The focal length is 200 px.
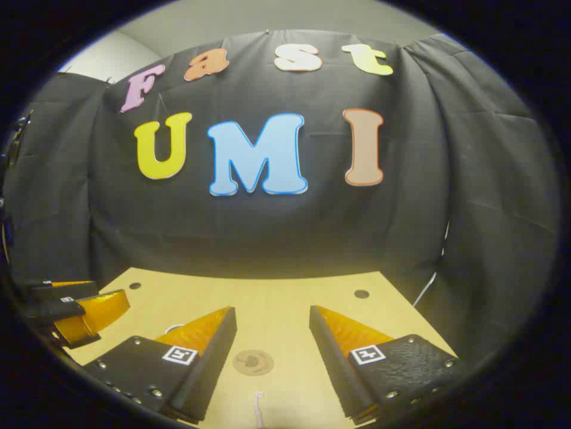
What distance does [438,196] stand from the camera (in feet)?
2.037

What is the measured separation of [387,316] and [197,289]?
0.618 m

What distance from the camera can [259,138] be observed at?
580 millimetres

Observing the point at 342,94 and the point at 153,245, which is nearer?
the point at 342,94

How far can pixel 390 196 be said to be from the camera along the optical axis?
0.628 meters

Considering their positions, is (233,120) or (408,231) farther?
(408,231)

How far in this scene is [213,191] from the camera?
2.020 feet

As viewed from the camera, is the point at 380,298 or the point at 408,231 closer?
the point at 380,298

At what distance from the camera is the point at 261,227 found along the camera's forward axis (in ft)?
2.110

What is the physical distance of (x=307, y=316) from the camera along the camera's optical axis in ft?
1.465

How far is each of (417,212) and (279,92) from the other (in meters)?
0.731

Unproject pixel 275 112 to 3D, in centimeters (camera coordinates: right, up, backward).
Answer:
(-3.0, 39.6, -56.7)

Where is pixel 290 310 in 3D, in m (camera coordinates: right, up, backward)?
(0.017, -0.305, -0.478)

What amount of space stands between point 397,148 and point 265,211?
1.836 ft

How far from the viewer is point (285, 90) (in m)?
0.549

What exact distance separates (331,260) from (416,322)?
40.7cm

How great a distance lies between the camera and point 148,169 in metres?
0.601
